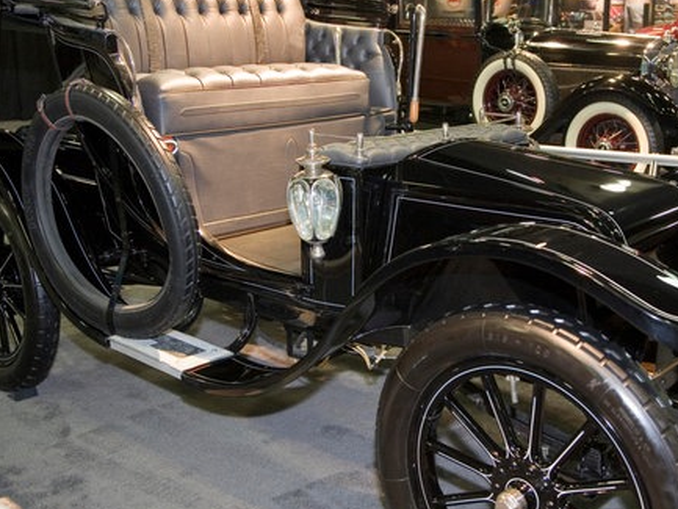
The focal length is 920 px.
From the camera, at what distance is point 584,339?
5.72 feet

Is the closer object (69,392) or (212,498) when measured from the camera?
(212,498)

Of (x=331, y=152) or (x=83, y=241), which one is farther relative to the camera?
(x=83, y=241)

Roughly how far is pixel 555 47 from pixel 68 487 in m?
5.50

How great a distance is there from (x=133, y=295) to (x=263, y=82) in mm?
1910

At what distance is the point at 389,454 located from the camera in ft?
6.71

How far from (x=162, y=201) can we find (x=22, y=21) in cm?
105

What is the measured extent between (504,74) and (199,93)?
4.78m

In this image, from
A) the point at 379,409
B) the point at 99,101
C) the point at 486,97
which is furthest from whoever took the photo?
the point at 486,97

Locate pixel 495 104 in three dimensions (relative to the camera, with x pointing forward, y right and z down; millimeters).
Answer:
(7365, 1260, -1209)

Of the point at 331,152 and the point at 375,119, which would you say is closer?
the point at 331,152

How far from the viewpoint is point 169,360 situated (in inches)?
104

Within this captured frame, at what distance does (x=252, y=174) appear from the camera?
304 centimetres

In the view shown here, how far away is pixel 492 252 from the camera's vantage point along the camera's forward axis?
6.25 feet

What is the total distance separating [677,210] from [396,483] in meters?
1.00

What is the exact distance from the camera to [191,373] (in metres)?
2.57

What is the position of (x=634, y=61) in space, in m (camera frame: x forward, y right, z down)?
(6.73, 2.19, -1.43)

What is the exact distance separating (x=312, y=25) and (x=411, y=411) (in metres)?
2.28

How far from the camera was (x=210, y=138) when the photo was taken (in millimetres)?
2929

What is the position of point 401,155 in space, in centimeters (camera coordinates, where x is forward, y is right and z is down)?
(239, 16, -26)

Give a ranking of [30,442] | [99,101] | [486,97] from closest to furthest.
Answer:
[99,101] → [30,442] → [486,97]

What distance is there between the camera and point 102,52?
279cm

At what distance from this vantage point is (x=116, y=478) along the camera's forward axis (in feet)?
9.24
